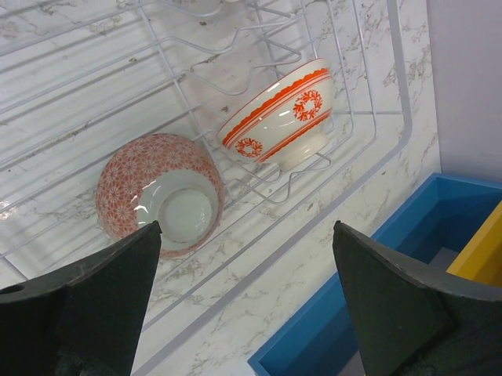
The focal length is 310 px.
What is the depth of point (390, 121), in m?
0.500
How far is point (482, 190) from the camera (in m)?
0.553
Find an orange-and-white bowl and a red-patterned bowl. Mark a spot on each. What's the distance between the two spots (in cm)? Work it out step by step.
Orange-and-white bowl: pixel (283, 113), depth ≈ 22.0 cm
Red-patterned bowl: pixel (161, 192), depth ≈ 23.1 cm
Difference across the image ≈ 10.7 cm
Depth difference = 23.1 − 22.0 = 1.1 cm
Straight-line distance = √(difference across the image² + depth difference²) = √(10.7² + 1.1²) = 10.8 cm
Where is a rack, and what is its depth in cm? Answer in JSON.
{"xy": [376, 133], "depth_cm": 45.5}
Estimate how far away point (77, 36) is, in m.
0.240
